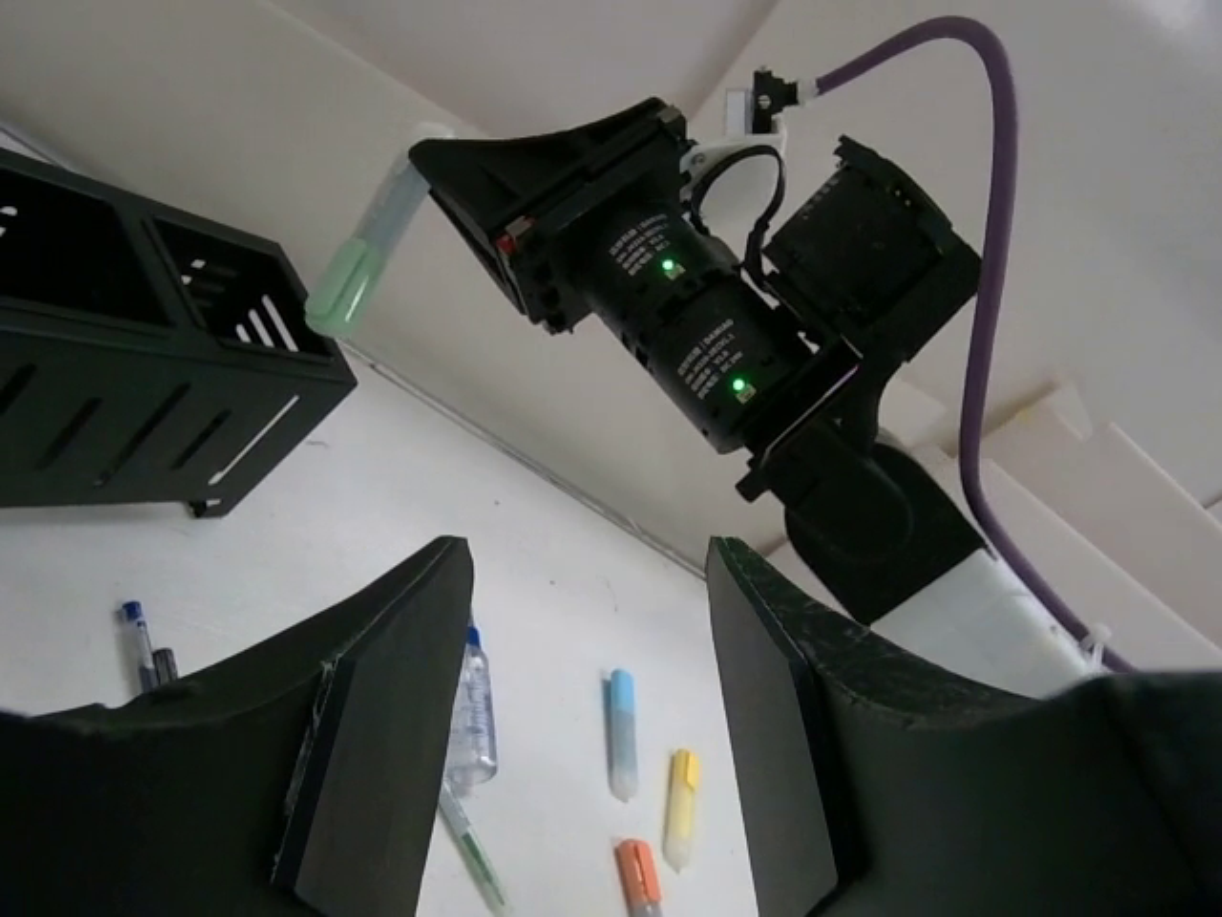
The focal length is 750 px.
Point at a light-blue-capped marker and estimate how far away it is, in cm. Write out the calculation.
Position in the image: (621, 692)
Endpoints: (620, 669), (624, 801)
Size in pixels = √((624 − 620)² + (801 − 669)²) = 132 px
Real size ≈ 11.3 cm
Distance from the camera = focal length × real size ÷ size in pixels = 750 × 11.3 ÷ 132 = 64.2 cm
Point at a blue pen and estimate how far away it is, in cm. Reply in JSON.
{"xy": [134, 616], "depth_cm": 36.0}
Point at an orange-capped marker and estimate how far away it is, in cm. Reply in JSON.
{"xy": [634, 854], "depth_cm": 53.5}
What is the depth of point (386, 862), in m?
0.096
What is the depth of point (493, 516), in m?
0.692
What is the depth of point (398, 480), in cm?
60.8
